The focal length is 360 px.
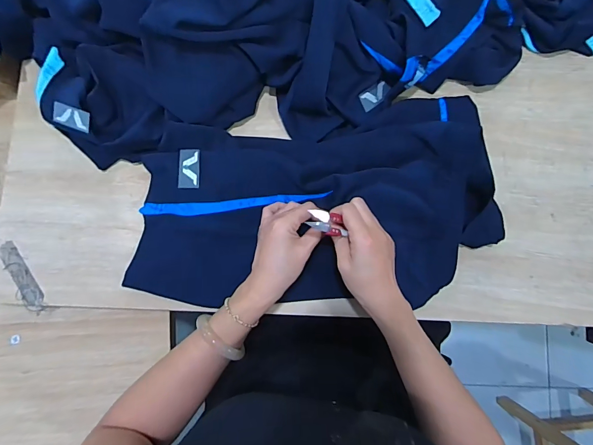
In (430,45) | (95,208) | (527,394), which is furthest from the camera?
(527,394)

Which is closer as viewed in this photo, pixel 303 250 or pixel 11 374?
pixel 303 250

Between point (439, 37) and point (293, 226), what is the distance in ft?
1.145

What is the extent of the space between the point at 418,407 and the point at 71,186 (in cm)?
55.9

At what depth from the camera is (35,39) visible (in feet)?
1.662

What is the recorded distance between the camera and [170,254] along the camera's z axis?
0.504m

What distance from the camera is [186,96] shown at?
50.7 cm

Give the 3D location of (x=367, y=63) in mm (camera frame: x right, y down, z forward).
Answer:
(99, -218, 484)

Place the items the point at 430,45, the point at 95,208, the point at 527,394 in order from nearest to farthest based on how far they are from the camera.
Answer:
the point at 430,45, the point at 95,208, the point at 527,394

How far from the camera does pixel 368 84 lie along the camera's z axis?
0.502 metres

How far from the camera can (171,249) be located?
0.506 m

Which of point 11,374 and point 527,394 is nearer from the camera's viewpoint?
point 11,374

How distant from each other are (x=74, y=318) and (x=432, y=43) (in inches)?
25.79

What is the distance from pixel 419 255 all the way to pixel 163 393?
1.152 feet

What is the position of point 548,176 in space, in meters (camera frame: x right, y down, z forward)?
(0.393, -0.072, 0.530)

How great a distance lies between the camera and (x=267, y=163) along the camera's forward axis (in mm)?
537

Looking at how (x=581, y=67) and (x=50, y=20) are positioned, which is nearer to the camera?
(x=50, y=20)

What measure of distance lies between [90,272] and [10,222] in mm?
137

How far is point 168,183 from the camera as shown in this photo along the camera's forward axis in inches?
20.44

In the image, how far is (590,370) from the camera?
1.175 meters

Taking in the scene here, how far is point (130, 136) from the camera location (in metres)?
0.497

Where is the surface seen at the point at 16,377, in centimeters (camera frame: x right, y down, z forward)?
(-40.2, 22.3, 54.2)
